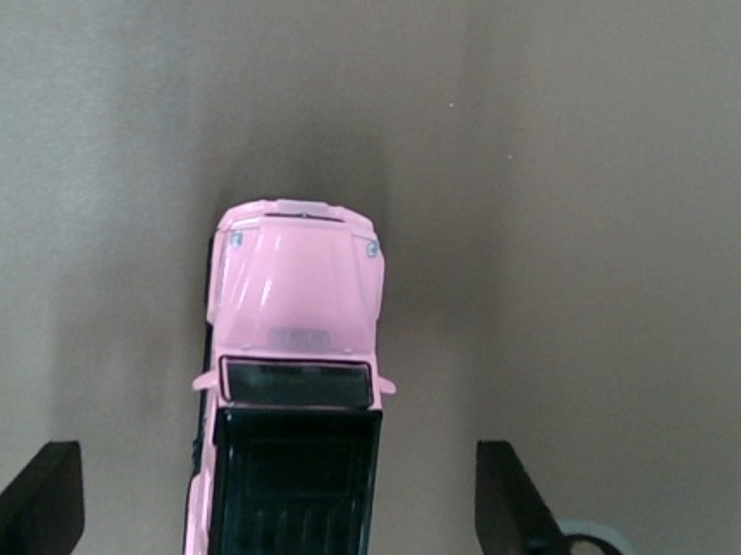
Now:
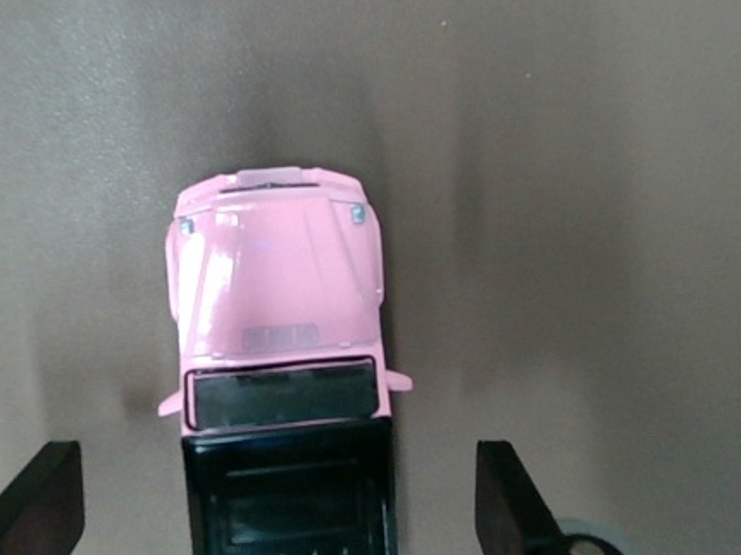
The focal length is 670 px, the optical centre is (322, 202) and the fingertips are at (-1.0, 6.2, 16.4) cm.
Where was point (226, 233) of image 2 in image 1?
[268, 250]
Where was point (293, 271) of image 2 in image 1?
[316, 287]
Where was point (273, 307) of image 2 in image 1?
[296, 313]
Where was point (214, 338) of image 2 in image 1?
[246, 332]
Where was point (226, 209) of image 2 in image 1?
[269, 230]
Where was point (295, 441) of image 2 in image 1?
[307, 420]
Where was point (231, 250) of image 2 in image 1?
[270, 264]
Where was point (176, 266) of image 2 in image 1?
[221, 269]
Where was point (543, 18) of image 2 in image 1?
[527, 113]
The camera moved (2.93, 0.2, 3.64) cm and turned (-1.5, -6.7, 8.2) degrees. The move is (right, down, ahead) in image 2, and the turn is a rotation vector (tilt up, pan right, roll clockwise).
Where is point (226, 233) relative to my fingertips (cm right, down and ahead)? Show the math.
Match in image 1: (268, 250)
Lens distortion: small
Corrected for the turn = (268, 250) rotated by (1.5, 6.7, -8.2) degrees = (352, 234)
Disparity in x = 352 − 226 = 126 px
Pixels from centre = 352 − 322 = 30 px
Depth = (focal length × move right − pixels from centre × move ahead) ÷ disparity = (670 × 2.93 − 30 × 3.64) ÷ 126 = (1963.1 − 109.2) ÷ 126 = 1853.9 ÷ 126 = 14.7 cm
Right of the camera = (x − centre x) × depth ÷ focal length = (226 − 322) × 14.7 ÷ 670 = -2.1 cm
Down from the camera = (y − centre y) × depth ÷ focal length = (233 − 202) × 14.7 ÷ 670 = 0.7 cm
Offset = (right, down, depth) − fingertips = (-2.1, 0.7, 14.7) − (-1.0, 6.2, 16.4) = (-1.1, -5.5, -1.7) cm
Between the fingers? no
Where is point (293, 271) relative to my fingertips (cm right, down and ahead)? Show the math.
Match in image 1: (316, 287)
Lens distortion: small
Corrected for the turn = (316, 287) rotated by (1.5, 6.7, -8.2) degrees = (405, 264)
Disparity in x = 405 − 293 = 112 px
Pixels from centre = 405 − 322 = 83 px
Depth = (focal length × move right − pixels from centre × move ahead) ÷ disparity = (670 × 2.93 − 83 × 3.64) ÷ 112 = (1963.1 − 302.12) ÷ 112 = 1660.98 ÷ 112 = 14.8 cm
Right of the camera = (x − centre x) × depth ÷ focal length = (293 − 322) × 14.8 ÷ 670 = -0.6 cm
Down from the camera = (y − centre y) × depth ÷ focal length = (271 − 202) × 14.8 ÷ 670 = 1.5 cm
Offset = (right, down, depth) − fingertips = (-0.6, 1.5, 14.8) − (-1.0, 6.2, 16.4) = (0.4, -4.7, -1.6) cm
Between the fingers? no
